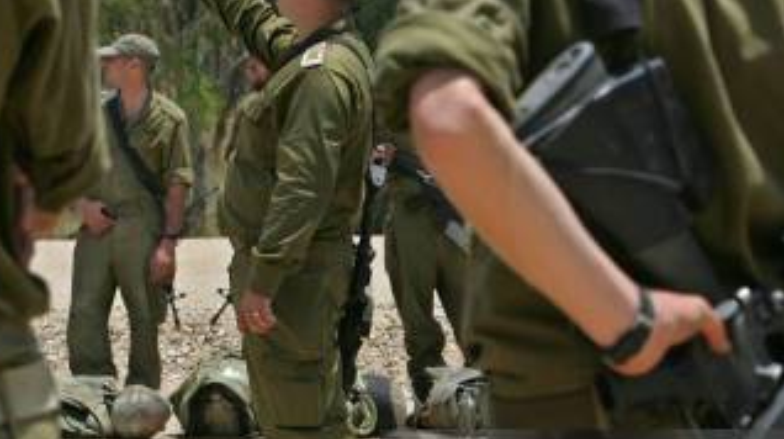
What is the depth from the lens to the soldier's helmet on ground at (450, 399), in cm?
1188.3
